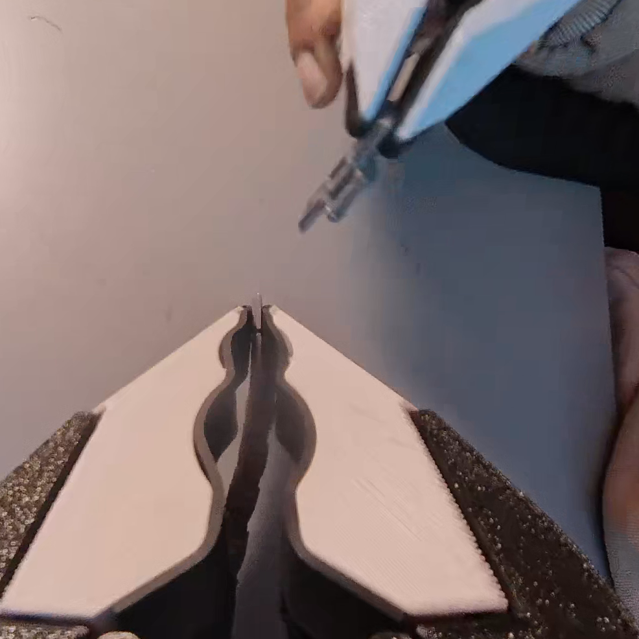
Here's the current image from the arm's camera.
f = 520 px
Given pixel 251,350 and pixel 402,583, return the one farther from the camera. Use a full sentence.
Between pixel 402,583 and pixel 251,350, the one that lies farther from the camera is pixel 251,350.
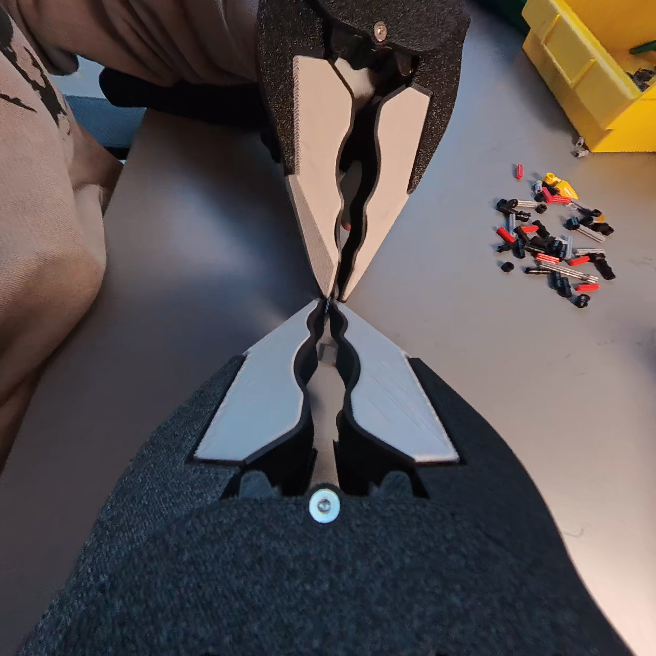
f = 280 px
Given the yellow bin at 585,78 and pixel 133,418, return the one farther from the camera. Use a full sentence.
Between pixel 133,418 and the yellow bin at 585,78, the one that lies farther from the camera is the yellow bin at 585,78.
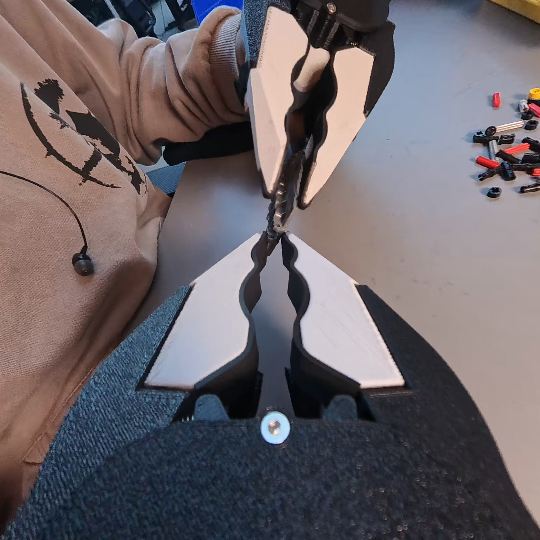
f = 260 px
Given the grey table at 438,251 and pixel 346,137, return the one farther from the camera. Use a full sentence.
Between pixel 346,137 and the grey table at 438,251, the one that lies farther from the camera is the grey table at 438,251.
